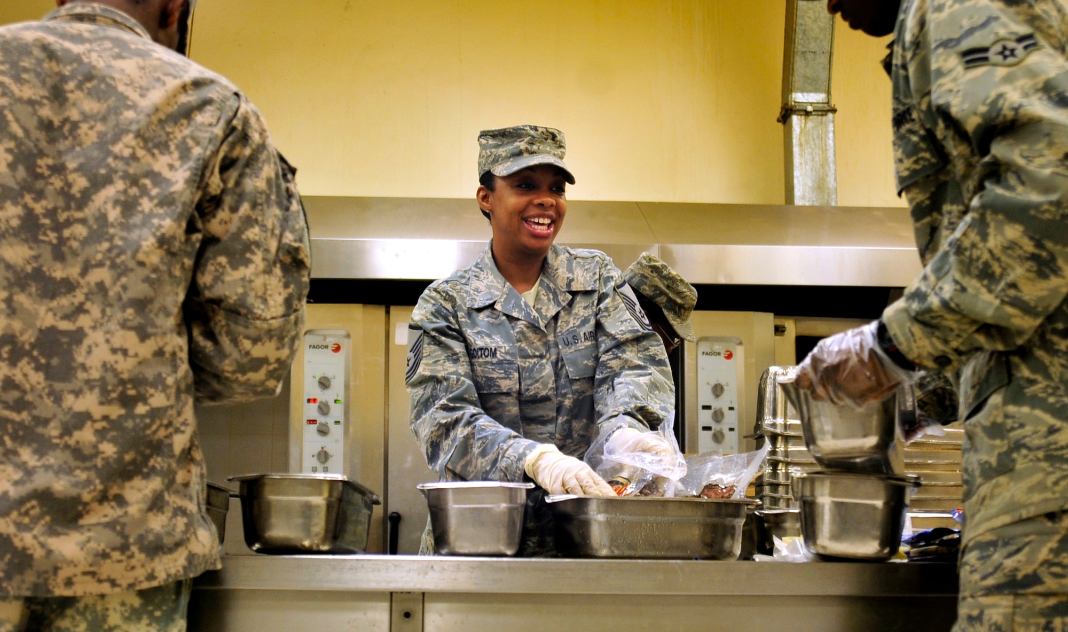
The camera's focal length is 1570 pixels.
The camera is separated from the clear plastic bag of food at [637, 459] by 2.90 m.
Between the stainless steel food pan at [649, 528] and the camouflage patrol cap at [520, 149], the distance is 1.18 m.
In this image, the depth of the camouflage patrol cap at [520, 149] is roughly 3.46 m.
